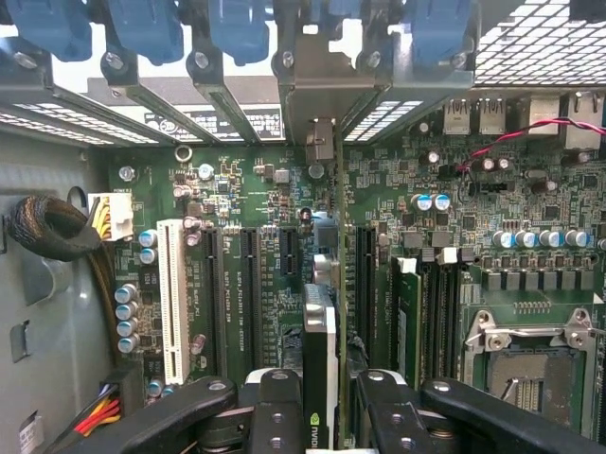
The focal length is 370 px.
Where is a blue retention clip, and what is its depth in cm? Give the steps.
Location: (237, 24)
Edges: (210, 33), (268, 33)
Span in the image = 268 − 210 = 58 px
Physical span ≈ 1.2 cm
Distance from the camera = focal length × physical span / span in the image = 370 × 1.2 / 58 = 7.7 cm
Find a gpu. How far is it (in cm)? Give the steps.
Location: (320, 349)
Edges: (303, 366), (338, 366)
Span in the image = 338 − 303 = 35 px
Physical span ≈ 1.3 cm
Distance from the camera = focal length × physical span / span in the image = 370 × 1.3 / 35 = 13.7 cm
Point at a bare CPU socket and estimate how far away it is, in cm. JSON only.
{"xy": [530, 364], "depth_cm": 20.9}
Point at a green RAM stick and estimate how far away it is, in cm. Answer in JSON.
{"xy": [407, 317], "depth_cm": 18.6}
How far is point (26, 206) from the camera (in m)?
0.138
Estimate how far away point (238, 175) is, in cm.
19.8
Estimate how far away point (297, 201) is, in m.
0.200
